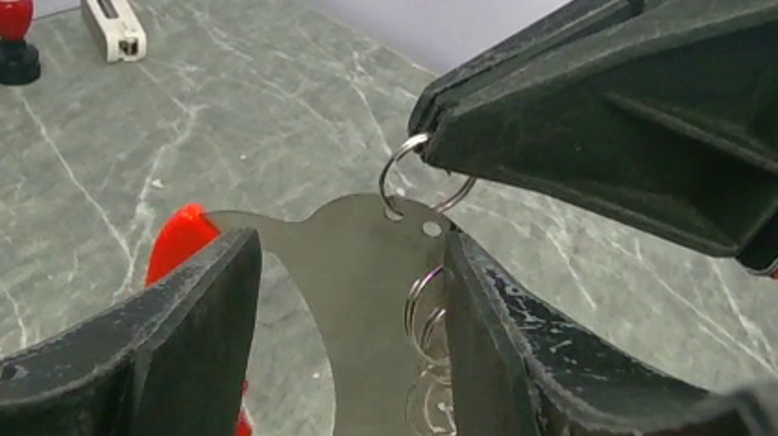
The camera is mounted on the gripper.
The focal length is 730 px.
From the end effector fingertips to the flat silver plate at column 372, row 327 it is 2.4 cm.
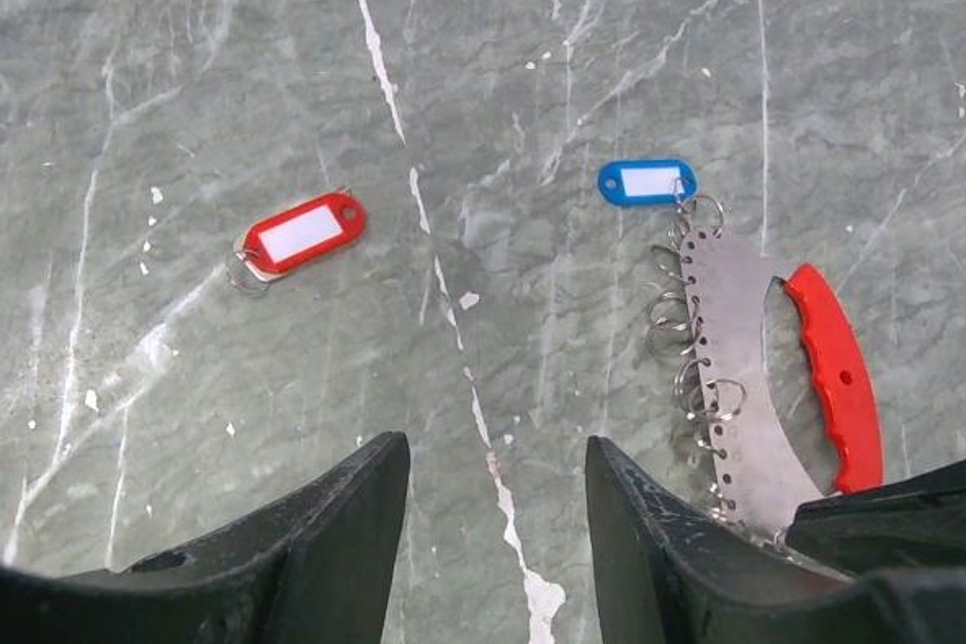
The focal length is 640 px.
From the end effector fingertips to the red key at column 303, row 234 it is 15.5 cm.
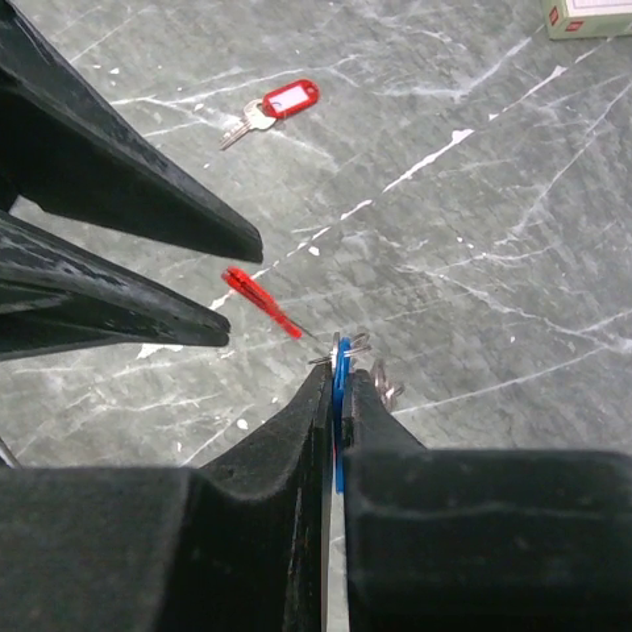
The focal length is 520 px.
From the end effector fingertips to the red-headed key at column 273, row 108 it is 32.2 cm.
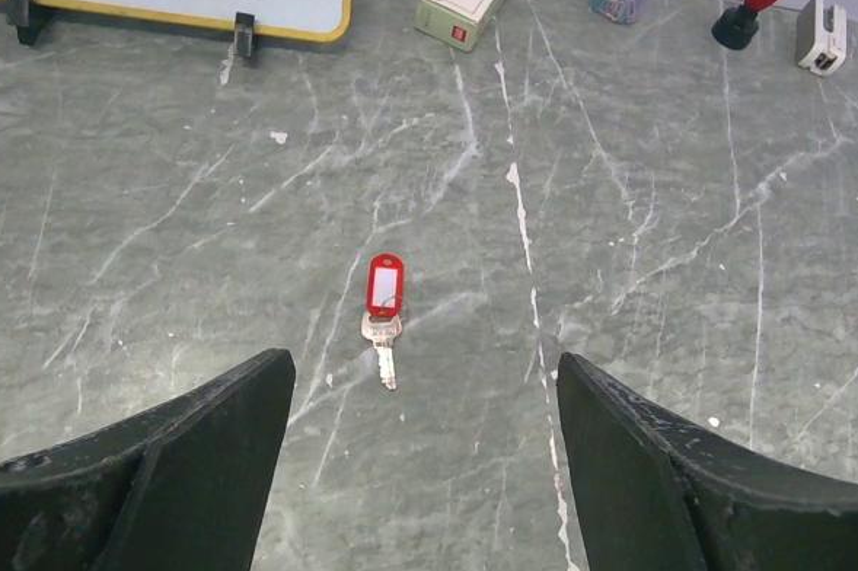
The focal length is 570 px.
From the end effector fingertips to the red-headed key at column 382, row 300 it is 22.1 cm.
